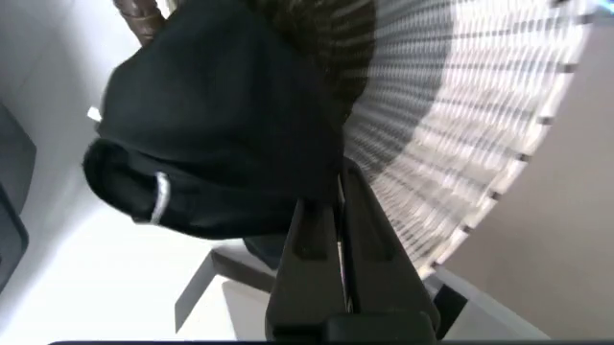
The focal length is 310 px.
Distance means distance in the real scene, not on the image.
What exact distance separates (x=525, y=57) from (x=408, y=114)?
0.480ft

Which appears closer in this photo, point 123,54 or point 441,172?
point 441,172

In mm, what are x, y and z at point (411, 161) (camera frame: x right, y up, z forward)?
(128, 14, 375)

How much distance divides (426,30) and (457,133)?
0.497 feet

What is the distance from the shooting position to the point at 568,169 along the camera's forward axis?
28.98 inches

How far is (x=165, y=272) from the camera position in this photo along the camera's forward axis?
0.640 m

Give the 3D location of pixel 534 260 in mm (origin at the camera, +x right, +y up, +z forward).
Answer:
(539, -204, 718)

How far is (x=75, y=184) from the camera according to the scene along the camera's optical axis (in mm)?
534

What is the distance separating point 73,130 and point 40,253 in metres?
0.226

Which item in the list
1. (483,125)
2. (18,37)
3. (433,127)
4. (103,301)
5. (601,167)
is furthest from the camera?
(601,167)

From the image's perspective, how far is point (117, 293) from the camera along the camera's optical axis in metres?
0.610

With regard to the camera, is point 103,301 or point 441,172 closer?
point 441,172

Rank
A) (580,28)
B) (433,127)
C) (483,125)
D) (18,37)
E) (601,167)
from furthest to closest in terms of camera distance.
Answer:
(601,167) > (18,37) > (433,127) > (483,125) > (580,28)

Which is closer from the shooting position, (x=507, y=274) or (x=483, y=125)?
(x=483, y=125)

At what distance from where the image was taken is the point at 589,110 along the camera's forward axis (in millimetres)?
746

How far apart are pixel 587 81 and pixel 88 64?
1.099 m

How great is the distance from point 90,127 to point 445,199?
55.6 cm

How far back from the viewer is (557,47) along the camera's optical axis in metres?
0.263

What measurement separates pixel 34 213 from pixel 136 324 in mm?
300

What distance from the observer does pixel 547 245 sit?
712 millimetres

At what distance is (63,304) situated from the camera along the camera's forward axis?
0.576 meters

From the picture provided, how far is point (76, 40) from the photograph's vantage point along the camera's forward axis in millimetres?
483

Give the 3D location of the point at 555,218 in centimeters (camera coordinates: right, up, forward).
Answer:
(58.8, -10.7, 71.8)
